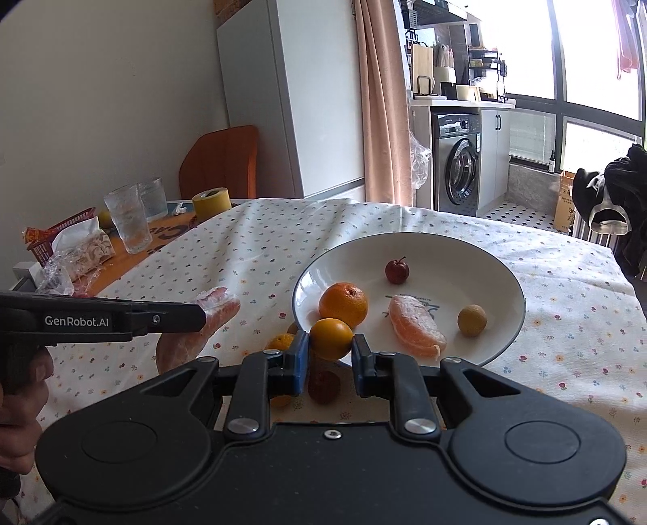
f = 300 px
(1) For this image, determine the depth of the point at (581, 367). No need to be exact.
Solution: Approximately 19 cm.
(2) Is the point at (148, 393) nearer to the point the photo was taken from than the point at (260, 107)?
Solution: yep
(3) The point at (141, 211) is how far from the camera? No need to be exact.
Solution: About 49 cm.
(4) depth of the point at (351, 8)
No need to be exact.
Solution: Looks like 91 cm.
(5) Of the point at (233, 193) and the point at (486, 163), which is a longer way from the camera?
Solution: The point at (486, 163) is deeper.
